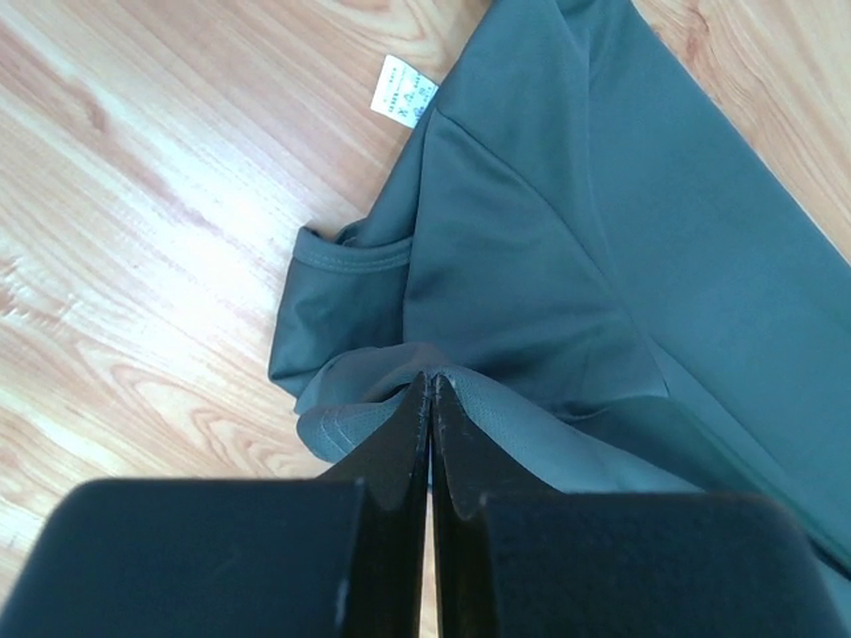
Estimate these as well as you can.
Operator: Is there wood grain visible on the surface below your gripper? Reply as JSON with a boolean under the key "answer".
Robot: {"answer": true}
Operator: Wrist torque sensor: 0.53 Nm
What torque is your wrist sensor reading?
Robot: 0.53 Nm
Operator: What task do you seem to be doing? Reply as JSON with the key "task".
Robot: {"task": "handling or folding a piece of fabric"}
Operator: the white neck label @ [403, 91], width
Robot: Roughly 2.4 cm
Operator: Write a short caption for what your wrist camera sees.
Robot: Gripper pinching a dark teal garment
